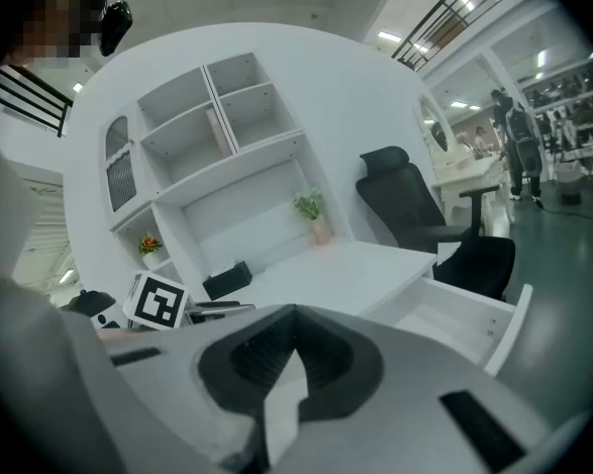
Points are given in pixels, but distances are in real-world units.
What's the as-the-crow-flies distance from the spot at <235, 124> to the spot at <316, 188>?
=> 593 millimeters
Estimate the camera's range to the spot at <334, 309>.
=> 281 millimeters
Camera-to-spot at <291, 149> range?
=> 669 millimeters
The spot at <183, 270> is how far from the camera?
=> 544 millimeters
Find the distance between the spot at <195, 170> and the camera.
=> 702 millimeters
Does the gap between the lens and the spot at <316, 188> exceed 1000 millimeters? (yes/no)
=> no
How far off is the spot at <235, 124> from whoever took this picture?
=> 706 millimeters
